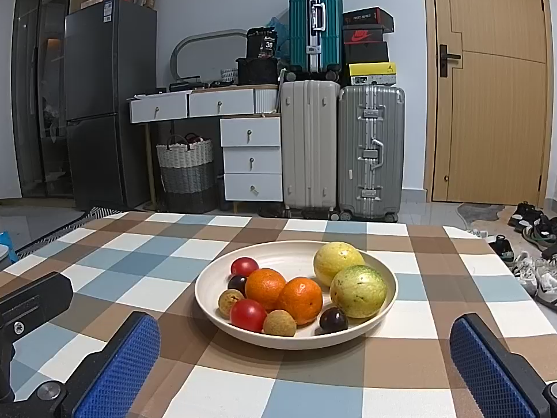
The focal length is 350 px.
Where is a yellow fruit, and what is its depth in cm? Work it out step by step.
Location: (338, 255)
Endpoints: (315, 272), (354, 247)
Span in the image = √((354 - 315)² + (272 - 247)²) = 46 px
Actual span ≈ 4.6 cm
Depth = focal length × actual span / span in the image = 350 × 4.6 / 46 = 35.0 cm
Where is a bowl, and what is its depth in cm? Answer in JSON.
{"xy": [290, 257], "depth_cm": 42.0}
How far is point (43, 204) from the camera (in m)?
2.33
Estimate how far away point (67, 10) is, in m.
1.75
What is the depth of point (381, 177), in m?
1.80
